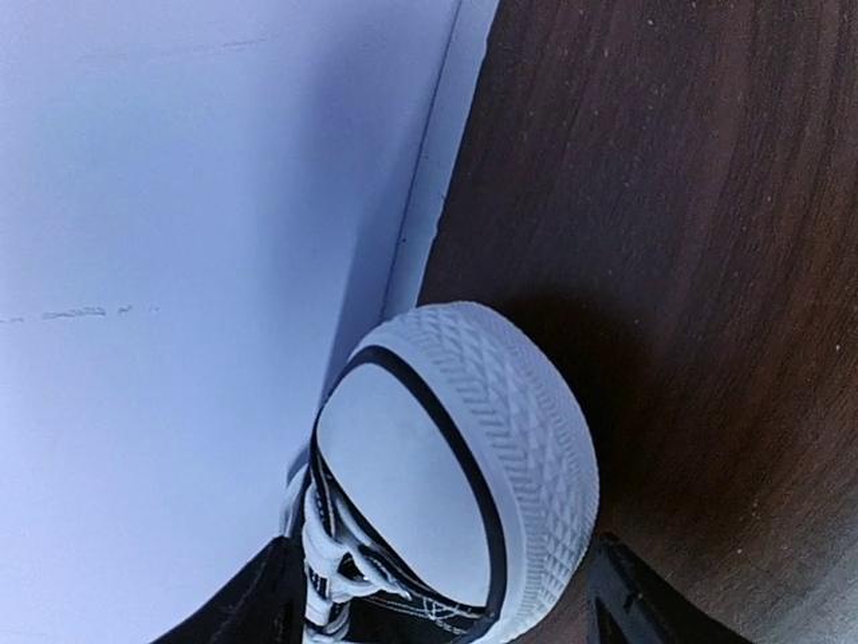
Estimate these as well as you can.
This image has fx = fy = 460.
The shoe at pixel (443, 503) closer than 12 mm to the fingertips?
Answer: nope
